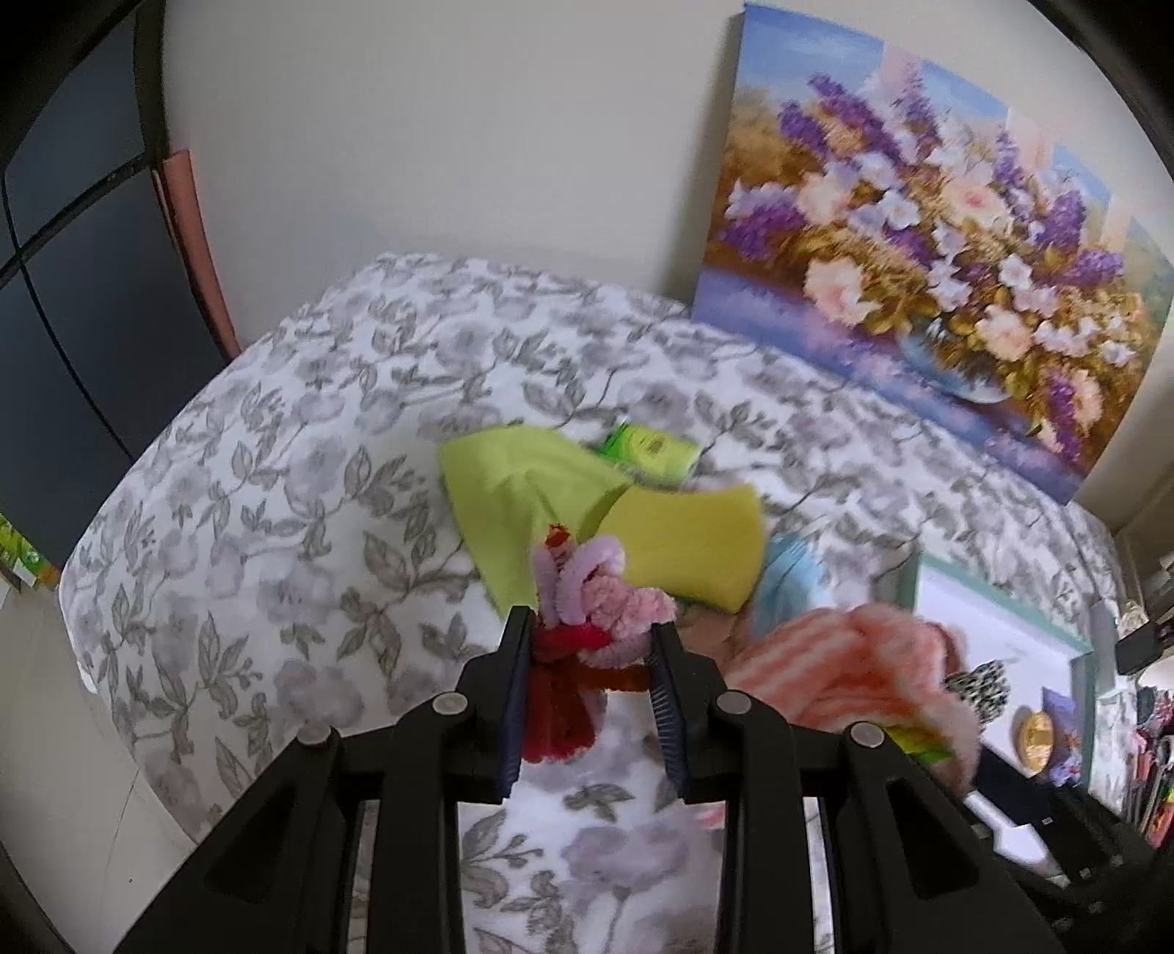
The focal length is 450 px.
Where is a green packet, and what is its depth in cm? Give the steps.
Pixel: (666, 459)
Edges: (606, 438), (692, 467)
Span in the image = sqrt((692 - 606)^2 + (467 - 438)^2) = 91 px
Actual span ≈ 6.7 cm
Distance from the camera = focal length * actual span / span in the image = 450 * 6.7 / 91 = 33.1 cm
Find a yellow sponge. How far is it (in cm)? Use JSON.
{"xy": [698, 548], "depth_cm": 23.7}
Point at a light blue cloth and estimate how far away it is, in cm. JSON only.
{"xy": [792, 584], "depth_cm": 26.3}
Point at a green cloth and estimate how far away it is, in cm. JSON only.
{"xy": [515, 481], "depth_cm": 32.3}
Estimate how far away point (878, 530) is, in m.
0.319
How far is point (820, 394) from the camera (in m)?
0.416
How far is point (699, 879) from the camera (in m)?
0.180
